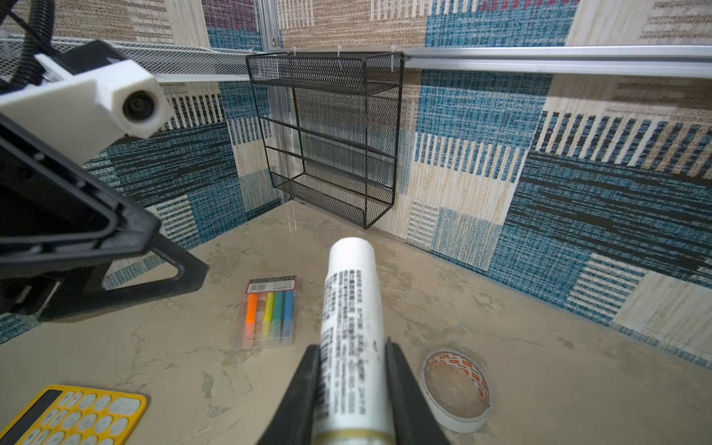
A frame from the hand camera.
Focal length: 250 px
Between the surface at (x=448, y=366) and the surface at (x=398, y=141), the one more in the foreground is the surface at (x=448, y=366).
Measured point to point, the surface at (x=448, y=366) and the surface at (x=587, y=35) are 0.477 m apart.
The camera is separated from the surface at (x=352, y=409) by 0.067 m.
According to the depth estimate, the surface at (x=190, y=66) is 0.526 m from the camera.
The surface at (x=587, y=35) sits 0.344 m from the camera.
